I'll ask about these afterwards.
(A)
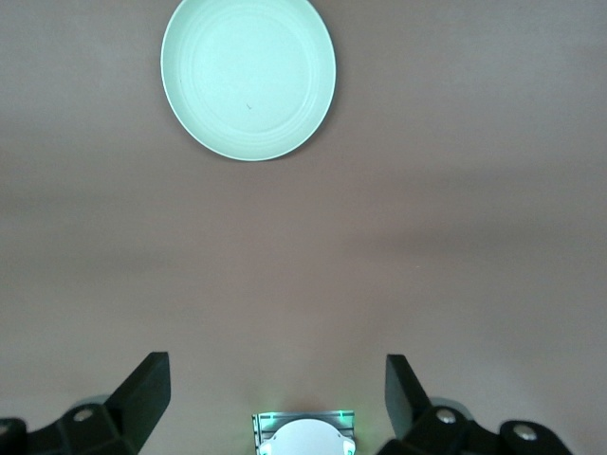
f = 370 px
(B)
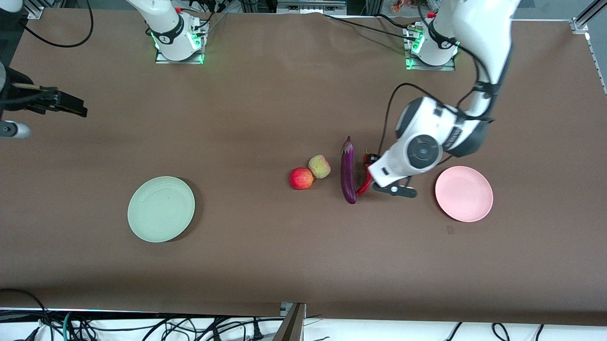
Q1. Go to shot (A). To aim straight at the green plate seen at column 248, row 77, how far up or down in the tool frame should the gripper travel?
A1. up by 22.6 cm

